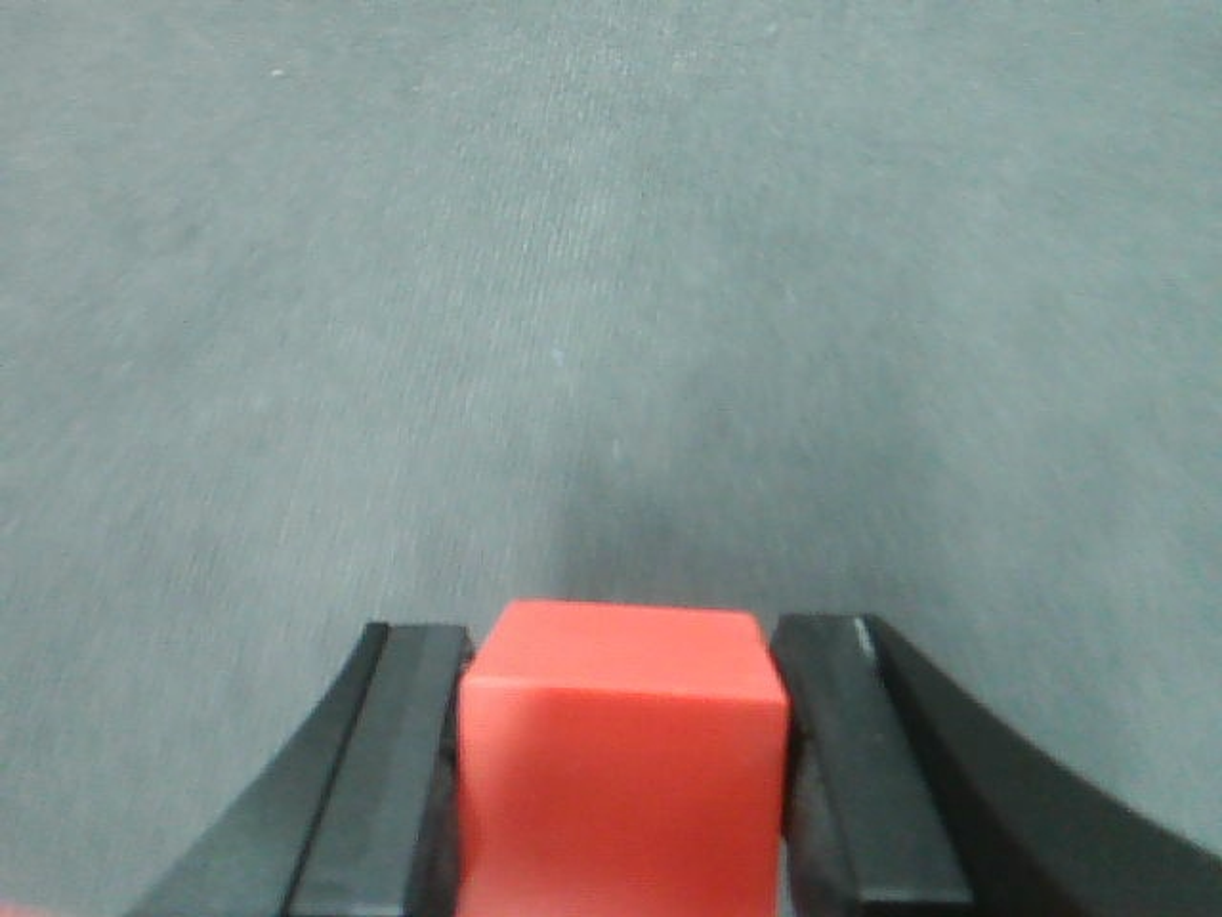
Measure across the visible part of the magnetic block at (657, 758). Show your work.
Actual size ≈ 3.4 cm
Edge pixels: (459, 758), (783, 758)
Size in pixels = 783 - 459 = 324 px
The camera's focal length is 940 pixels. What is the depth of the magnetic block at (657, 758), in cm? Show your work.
Depth = focal length × actual size / size in pixels = 940 × 3.4 / 324 = 9.9 cm
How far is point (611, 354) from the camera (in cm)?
26.8
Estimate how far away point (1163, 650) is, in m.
0.243
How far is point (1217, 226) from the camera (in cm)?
28.1
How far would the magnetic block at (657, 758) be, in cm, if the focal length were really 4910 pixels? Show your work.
Depth = focal length × actual size / size in pixels = 4910 × 3.4 / 324 = 51.5 cm
